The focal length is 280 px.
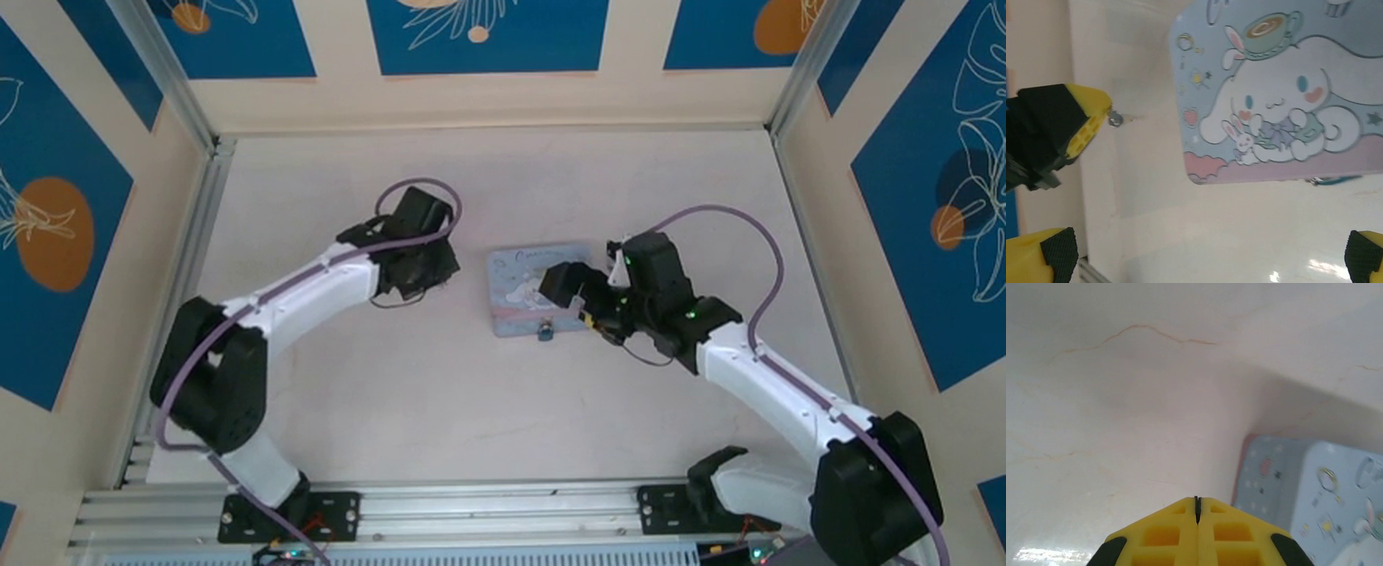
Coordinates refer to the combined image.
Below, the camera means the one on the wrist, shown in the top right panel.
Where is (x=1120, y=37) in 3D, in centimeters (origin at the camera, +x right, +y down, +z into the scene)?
(-12.4, -17.3, 46.7)

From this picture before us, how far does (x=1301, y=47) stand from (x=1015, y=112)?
0.209 m

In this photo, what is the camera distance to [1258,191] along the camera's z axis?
9.88 inches

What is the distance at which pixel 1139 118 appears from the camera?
427 mm

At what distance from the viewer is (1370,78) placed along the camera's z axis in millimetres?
108

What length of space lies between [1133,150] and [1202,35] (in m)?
0.296

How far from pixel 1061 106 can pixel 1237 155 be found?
0.148m

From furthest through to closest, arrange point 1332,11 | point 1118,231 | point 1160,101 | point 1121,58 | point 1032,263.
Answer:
1. point 1118,231
2. point 1121,58
3. point 1160,101
4. point 1332,11
5. point 1032,263

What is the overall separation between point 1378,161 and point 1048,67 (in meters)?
0.783

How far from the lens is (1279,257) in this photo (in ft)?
0.778

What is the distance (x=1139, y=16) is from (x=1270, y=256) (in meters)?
0.363

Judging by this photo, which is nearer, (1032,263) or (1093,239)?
(1032,263)

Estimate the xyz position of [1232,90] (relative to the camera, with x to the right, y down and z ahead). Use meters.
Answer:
(0.023, -0.031, 0.169)

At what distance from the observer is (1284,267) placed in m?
0.233

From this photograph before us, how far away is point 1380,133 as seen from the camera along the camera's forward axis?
0.349ft

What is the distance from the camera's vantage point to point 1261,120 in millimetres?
154

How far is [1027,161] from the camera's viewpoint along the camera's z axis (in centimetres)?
21.4

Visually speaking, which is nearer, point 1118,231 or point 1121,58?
point 1121,58

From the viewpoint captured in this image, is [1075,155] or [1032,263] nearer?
[1032,263]

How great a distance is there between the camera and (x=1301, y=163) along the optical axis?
135 mm

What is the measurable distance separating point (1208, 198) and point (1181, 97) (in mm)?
140

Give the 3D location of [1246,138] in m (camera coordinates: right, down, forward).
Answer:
(0.031, -0.001, 0.163)

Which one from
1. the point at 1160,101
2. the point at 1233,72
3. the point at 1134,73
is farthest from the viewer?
the point at 1134,73
